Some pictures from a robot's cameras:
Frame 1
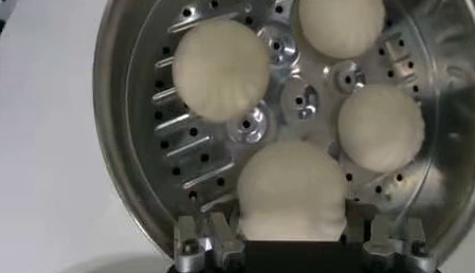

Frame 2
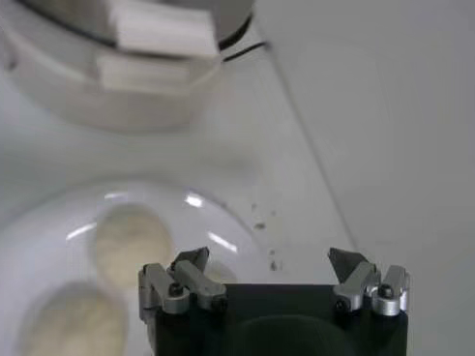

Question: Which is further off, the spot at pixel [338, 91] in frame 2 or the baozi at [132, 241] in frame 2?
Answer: Seen from the camera, of the spot at pixel [338, 91] in frame 2 and the baozi at [132, 241] in frame 2 the further one is the spot at pixel [338, 91] in frame 2.

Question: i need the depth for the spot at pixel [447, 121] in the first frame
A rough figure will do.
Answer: The spot at pixel [447, 121] in the first frame has a depth from the camera of 28 centimeters.

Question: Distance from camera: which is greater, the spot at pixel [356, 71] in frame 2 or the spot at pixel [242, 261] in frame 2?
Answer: Of the spot at pixel [356, 71] in frame 2 and the spot at pixel [242, 261] in frame 2, the more remote from the camera is the spot at pixel [356, 71] in frame 2.

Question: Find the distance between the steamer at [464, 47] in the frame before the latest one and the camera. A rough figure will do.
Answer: Relative to the camera, the steamer at [464, 47] in the frame before the latest one sits at a depth of 26 centimeters.

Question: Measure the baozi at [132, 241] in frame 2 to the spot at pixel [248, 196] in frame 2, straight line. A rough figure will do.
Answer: The actual distance between the baozi at [132, 241] in frame 2 and the spot at pixel [248, 196] in frame 2 is close to 16 centimeters.

